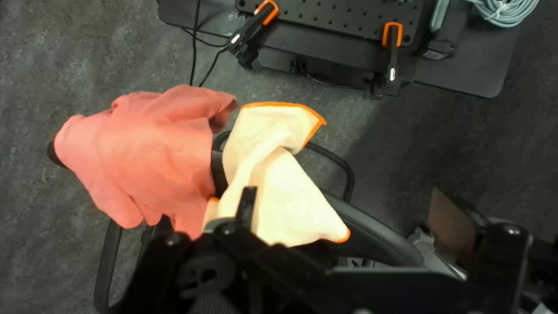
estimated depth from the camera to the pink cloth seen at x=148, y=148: 34.9 cm
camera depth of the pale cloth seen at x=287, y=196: 34.3 cm
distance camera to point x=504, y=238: 10.5 cm
